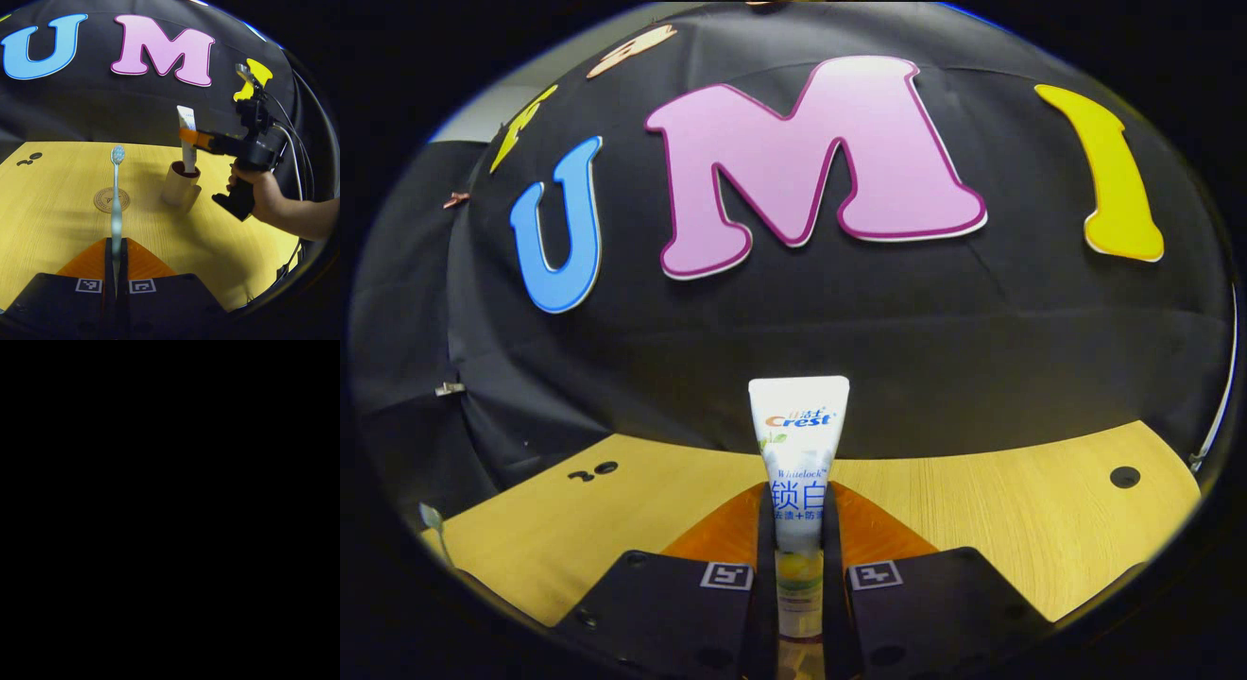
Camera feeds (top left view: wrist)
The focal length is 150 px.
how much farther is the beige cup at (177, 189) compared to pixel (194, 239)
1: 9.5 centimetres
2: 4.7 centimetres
2
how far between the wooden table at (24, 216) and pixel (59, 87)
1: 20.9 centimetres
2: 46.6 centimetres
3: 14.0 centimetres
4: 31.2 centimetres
2
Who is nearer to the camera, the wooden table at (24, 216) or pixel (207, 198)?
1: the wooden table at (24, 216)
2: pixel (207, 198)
1
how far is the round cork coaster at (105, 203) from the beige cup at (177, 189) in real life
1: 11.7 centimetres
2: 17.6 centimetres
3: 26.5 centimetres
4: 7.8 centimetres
2
